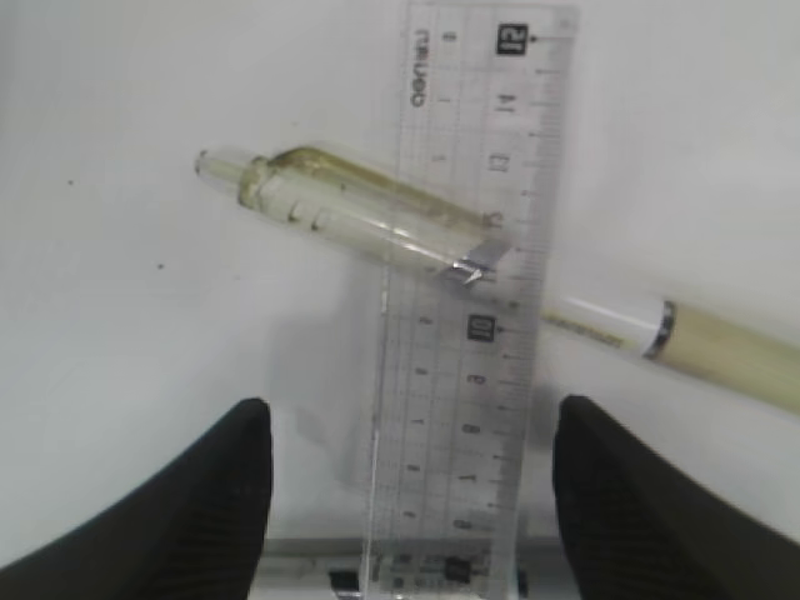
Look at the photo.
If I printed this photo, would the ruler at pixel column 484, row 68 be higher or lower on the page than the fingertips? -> higher
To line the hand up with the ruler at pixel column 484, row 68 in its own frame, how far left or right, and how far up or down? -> right by 0.013 m and up by 0.068 m
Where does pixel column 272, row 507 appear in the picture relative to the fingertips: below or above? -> below
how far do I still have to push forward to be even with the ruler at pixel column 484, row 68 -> 0.021 m
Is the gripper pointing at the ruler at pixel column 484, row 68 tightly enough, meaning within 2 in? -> nope
